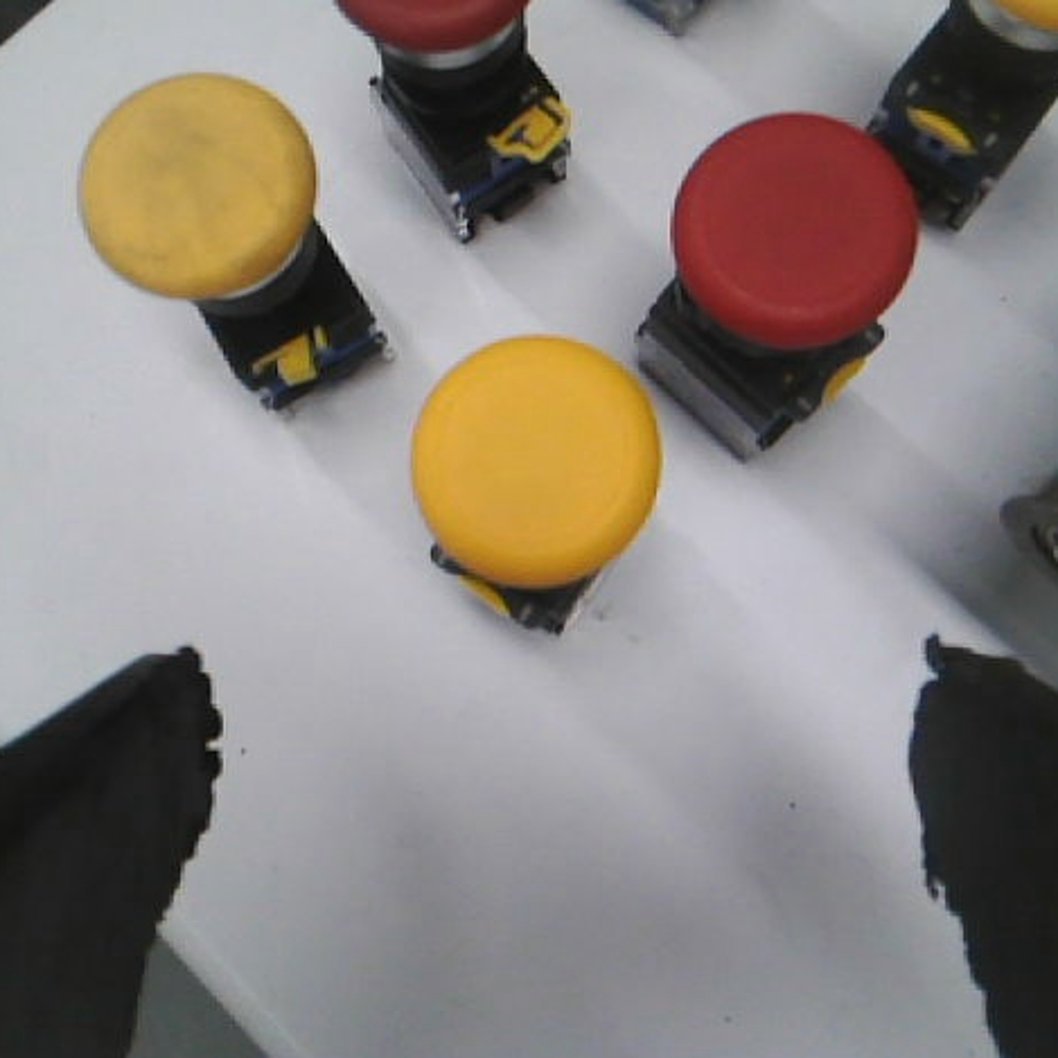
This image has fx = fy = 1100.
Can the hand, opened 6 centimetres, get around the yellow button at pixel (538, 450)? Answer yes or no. yes
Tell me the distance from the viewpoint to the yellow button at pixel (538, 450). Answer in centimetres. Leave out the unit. 16.5
